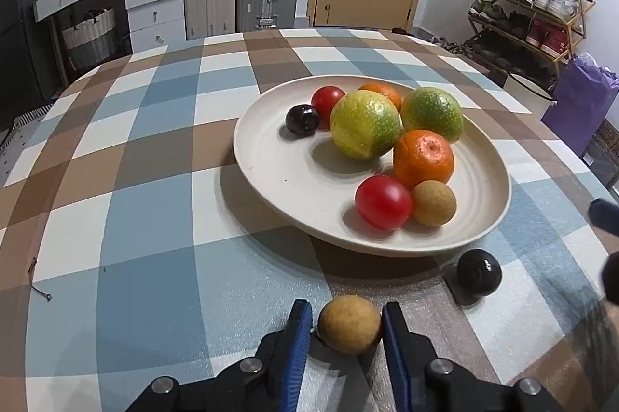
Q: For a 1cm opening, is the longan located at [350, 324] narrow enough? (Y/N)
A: N
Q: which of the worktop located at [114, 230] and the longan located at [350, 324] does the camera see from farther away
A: the worktop
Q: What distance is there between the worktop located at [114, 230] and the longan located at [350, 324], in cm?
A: approx. 17.3cm
